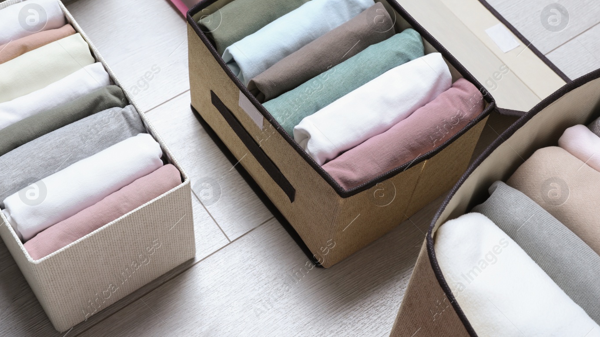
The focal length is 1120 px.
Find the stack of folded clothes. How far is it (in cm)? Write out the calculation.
Pixel: (341, 72)
Edge pixels: (233, 1), (446, 141)
Apparent size = √((446 - 233)² + (141 - 1)²) = 255 px
True size ≈ 24.7 cm
Depth = focal length × true size / apparent size = 1120 × 24.7 / 255 = 108.5 cm
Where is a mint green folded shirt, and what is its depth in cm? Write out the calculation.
Pixel: (345, 78)
Edge pixels: (274, 117), (420, 36)
Apparent size = √((420 - 274)² + (117 - 36)²) = 167 px
True size ≈ 16.2 cm
Depth = focal length × true size / apparent size = 1120 × 16.2 / 167 = 108.6 cm
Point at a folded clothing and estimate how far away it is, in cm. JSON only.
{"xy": [59, 149], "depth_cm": 102.6}
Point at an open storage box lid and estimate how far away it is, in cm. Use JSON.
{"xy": [472, 35], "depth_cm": 128.1}
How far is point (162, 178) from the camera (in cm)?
101.7
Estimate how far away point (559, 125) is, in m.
1.015
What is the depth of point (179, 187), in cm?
100.3
